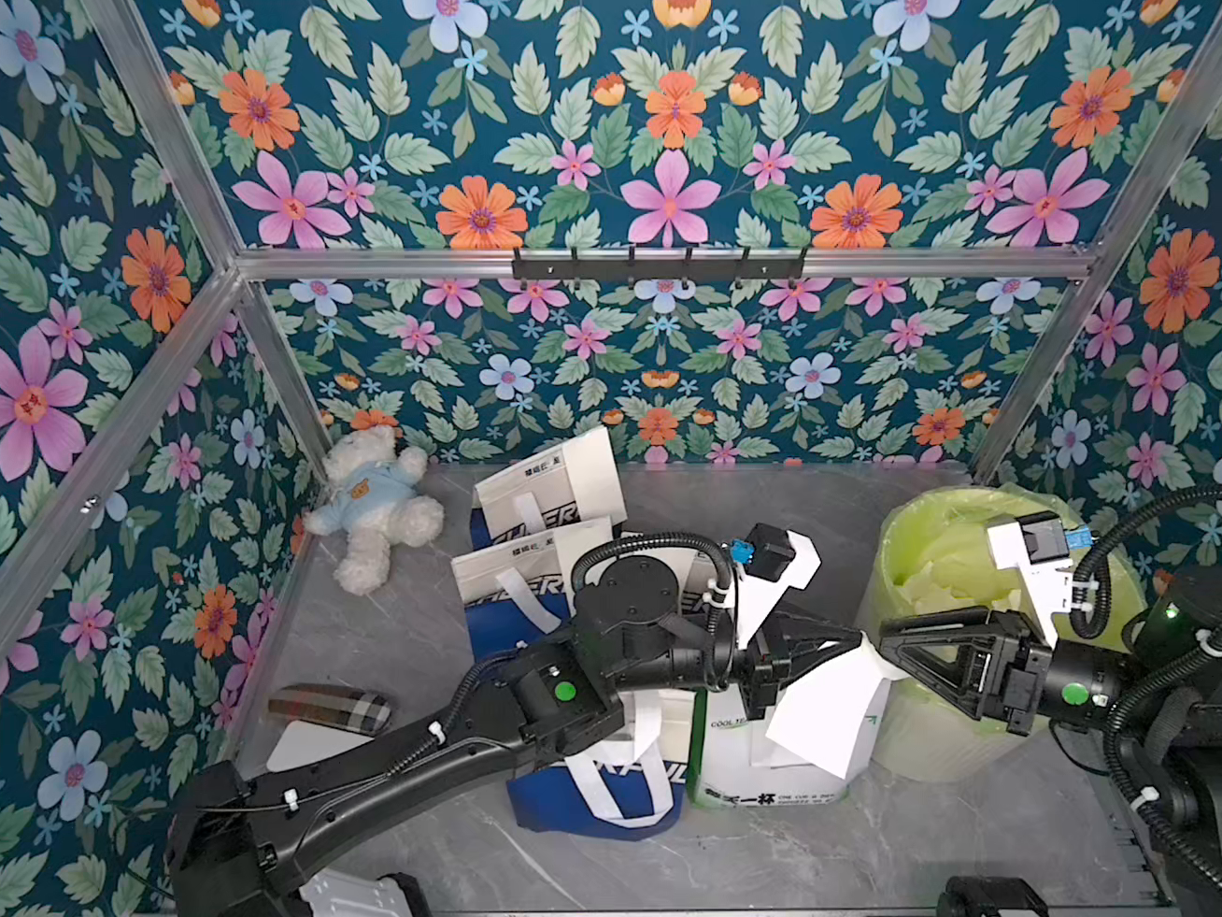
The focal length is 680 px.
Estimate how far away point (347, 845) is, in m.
0.442
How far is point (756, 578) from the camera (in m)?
0.491
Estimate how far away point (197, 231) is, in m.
0.895
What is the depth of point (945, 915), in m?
0.681
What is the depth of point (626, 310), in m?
1.029
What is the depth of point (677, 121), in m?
0.821
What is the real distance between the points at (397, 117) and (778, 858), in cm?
99.9
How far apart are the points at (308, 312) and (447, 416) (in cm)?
26.2
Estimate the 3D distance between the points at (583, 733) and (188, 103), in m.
0.872
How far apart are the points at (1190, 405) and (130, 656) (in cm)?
129.3
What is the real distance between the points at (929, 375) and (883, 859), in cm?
73.9
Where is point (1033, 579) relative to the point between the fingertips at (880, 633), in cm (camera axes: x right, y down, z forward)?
8.7, -4.5, -5.0
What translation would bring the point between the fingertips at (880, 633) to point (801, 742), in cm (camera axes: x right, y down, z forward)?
-5.1, 9.4, 3.6
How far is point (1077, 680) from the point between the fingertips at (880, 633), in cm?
12.7
